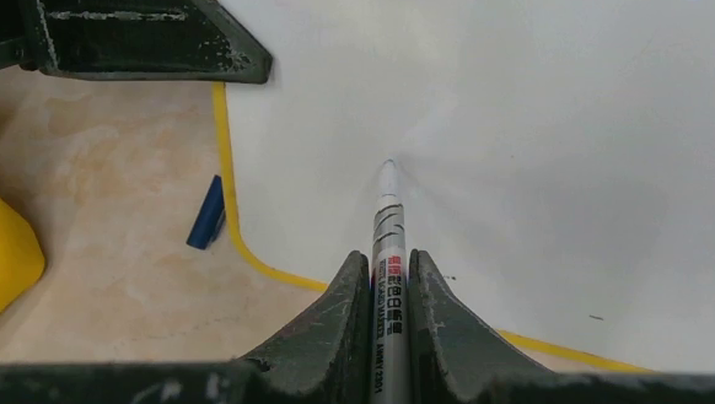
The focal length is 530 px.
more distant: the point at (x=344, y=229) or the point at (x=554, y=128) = The point at (x=344, y=229)
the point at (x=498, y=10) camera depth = 6.7 inches
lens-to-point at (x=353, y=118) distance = 8.4 inches
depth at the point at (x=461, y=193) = 8.5 inches
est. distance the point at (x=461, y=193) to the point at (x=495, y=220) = 0.7 inches
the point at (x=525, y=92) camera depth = 7.2 inches
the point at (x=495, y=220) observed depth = 8.5 inches
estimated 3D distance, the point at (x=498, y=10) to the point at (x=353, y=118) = 2.8 inches
